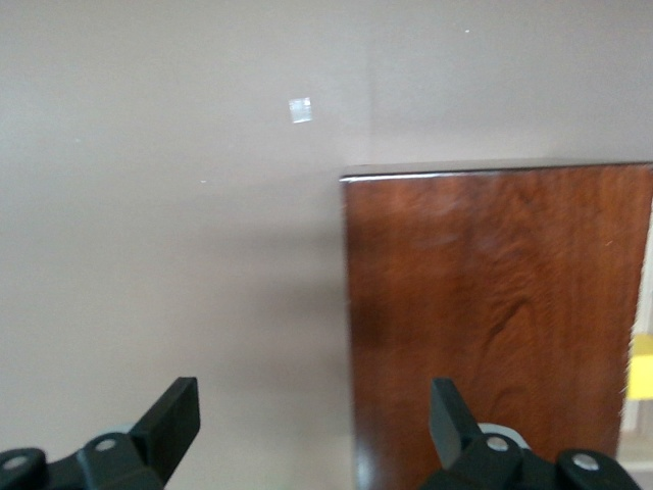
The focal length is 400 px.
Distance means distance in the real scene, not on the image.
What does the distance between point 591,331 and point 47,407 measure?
792 mm

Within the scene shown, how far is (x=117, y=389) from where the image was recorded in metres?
0.638

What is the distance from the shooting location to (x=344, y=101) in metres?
0.513

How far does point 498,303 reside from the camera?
35.0 centimetres

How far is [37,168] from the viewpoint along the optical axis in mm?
559

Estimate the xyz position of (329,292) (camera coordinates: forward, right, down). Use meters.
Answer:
(0.576, -0.001, 0.063)

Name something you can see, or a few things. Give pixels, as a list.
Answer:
- yellow block (641,368)

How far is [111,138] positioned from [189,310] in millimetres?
267

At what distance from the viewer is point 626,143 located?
1.645ft

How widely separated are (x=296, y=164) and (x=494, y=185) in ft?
0.930

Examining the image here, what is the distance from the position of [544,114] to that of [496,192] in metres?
0.252

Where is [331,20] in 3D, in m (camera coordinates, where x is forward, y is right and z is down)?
(0.491, 0.002, -0.285)

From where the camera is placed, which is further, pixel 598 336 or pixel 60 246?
pixel 60 246

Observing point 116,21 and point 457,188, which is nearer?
point 457,188

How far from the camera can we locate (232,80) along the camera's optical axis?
20.25 inches

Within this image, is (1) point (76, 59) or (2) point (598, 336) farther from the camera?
(1) point (76, 59)

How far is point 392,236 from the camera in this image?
13.43 inches

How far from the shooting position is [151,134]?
53.7cm
